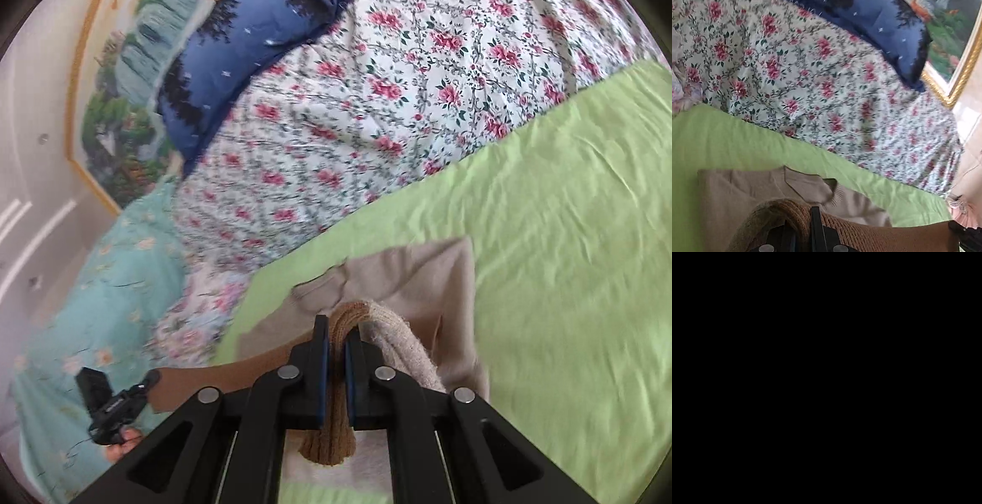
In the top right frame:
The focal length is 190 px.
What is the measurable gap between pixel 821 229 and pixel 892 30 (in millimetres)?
626

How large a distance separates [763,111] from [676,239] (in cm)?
38.8

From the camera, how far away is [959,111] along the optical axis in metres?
1.022

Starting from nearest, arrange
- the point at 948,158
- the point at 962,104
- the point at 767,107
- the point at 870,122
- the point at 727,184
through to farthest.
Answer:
the point at 727,184
the point at 767,107
the point at 870,122
the point at 948,158
the point at 962,104

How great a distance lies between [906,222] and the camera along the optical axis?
1.768 ft

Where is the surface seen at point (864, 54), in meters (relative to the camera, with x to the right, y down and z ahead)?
(0.109, -0.203, 0.522)

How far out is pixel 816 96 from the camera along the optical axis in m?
0.508

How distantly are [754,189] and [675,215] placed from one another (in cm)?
15.7

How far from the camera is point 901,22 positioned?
0.562 metres

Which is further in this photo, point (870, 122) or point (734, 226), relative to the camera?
point (870, 122)

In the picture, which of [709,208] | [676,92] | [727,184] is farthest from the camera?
[676,92]

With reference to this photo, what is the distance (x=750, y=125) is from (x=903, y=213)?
1.811 ft

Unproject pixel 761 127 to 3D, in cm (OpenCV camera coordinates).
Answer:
(-17.4, 0.0, 50.3)

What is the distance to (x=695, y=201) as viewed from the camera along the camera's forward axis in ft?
0.767

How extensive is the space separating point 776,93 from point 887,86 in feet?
1.112

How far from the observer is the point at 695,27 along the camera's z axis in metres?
0.362

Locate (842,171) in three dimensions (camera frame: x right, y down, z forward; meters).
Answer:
(0.047, 0.132, 0.567)

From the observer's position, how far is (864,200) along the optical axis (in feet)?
1.608

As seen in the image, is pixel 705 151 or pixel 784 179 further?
pixel 784 179

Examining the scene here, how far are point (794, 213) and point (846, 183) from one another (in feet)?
1.490

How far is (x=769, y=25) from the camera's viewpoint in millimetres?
417

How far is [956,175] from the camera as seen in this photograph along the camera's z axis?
94.9 centimetres

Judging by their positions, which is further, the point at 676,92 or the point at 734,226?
the point at 676,92
